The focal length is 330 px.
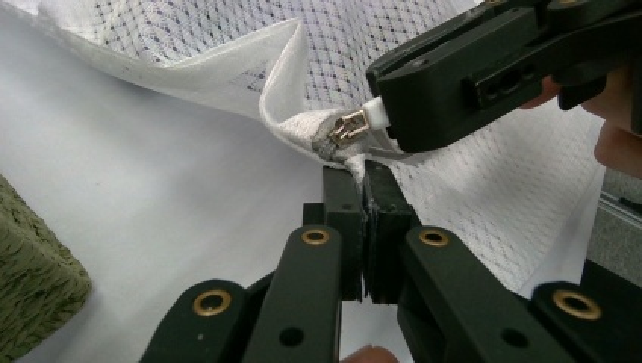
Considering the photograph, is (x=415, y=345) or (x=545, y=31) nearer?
(x=415, y=345)

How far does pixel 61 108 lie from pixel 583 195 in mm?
308

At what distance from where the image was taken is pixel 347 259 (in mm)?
81

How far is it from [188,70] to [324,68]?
6.9cm

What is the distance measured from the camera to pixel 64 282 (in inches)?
4.32

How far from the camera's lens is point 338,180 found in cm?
9.7

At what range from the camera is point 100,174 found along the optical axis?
16.4 cm

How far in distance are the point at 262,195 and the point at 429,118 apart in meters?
0.10

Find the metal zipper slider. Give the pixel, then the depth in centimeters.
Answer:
(347, 129), 10.1 centimeters

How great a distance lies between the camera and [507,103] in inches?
4.15

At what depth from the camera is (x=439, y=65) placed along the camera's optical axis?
0.09 m

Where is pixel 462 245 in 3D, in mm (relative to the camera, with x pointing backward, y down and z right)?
(-70, 14, 30)

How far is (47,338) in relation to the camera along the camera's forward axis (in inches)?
4.64

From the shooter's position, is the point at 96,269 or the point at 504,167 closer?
the point at 96,269

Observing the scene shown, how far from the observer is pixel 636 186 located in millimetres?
1116

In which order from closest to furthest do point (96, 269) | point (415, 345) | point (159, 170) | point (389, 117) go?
1. point (415, 345)
2. point (389, 117)
3. point (96, 269)
4. point (159, 170)

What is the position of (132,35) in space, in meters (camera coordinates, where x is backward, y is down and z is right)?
(-0.168, -0.075, -0.097)

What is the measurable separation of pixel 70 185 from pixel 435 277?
0.570ft
